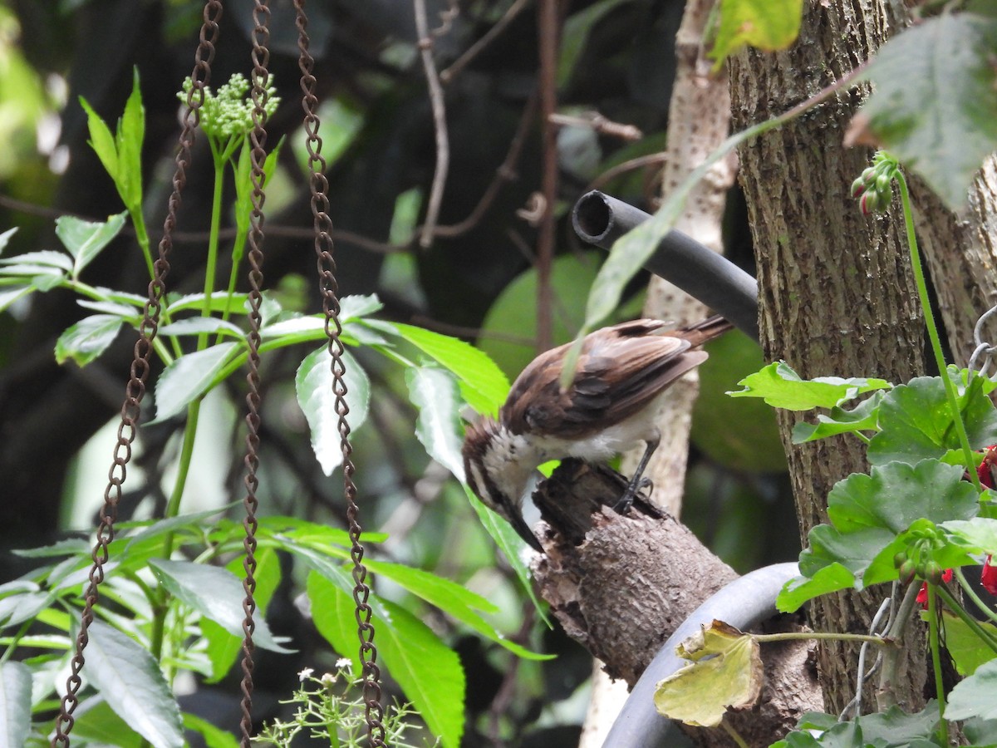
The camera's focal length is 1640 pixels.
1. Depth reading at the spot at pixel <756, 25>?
46.2 centimetres, roughly.
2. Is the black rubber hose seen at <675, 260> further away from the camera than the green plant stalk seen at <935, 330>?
yes
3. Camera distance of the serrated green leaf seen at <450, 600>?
Somewhere near 83.5 centimetres.
